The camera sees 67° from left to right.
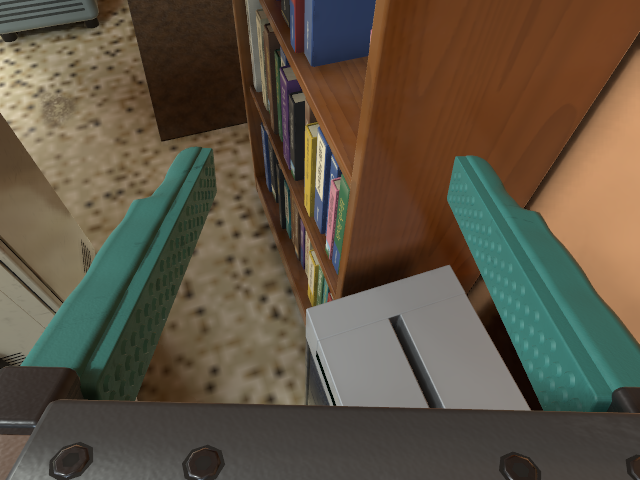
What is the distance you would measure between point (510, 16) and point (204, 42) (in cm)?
156.4

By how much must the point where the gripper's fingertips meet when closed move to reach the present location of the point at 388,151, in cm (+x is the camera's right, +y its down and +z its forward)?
(5.9, -5.9, 28.1)

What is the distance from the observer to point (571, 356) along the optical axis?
8.7 cm

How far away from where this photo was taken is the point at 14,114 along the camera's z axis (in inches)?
59.44

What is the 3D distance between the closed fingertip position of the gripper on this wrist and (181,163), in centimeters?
5.1

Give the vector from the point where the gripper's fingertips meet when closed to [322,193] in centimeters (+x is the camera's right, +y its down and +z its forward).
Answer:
(-0.1, -5.0, 59.2)

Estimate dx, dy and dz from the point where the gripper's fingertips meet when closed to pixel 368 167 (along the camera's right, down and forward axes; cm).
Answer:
(4.1, -4.6, 29.1)

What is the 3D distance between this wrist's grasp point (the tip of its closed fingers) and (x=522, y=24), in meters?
0.295

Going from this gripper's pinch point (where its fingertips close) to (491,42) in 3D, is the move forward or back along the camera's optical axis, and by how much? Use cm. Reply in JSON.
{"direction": "forward", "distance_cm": 21.1}

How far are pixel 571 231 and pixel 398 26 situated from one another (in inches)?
15.63

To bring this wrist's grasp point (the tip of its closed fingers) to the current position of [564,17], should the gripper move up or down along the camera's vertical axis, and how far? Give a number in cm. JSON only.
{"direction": "up", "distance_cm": 15.4}

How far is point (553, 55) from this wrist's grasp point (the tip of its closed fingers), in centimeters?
34.6

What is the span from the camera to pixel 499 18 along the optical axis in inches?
14.19

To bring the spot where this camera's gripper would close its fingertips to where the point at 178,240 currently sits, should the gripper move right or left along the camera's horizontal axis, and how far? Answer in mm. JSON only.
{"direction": "left", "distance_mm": 40}

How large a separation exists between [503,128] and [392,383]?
0.299 m

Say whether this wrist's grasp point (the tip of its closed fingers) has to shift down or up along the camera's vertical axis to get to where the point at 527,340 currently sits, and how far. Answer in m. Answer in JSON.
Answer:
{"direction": "down", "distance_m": 0.045}

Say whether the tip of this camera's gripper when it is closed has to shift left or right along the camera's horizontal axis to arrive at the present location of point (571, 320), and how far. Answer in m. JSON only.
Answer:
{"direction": "right", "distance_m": 0.044}

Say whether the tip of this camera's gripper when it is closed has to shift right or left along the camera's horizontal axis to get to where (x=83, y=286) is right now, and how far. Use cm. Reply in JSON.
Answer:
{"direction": "left", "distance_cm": 5.3}

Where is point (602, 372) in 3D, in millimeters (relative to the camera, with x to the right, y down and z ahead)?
(49, 23, 83)

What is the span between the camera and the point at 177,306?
1180 millimetres
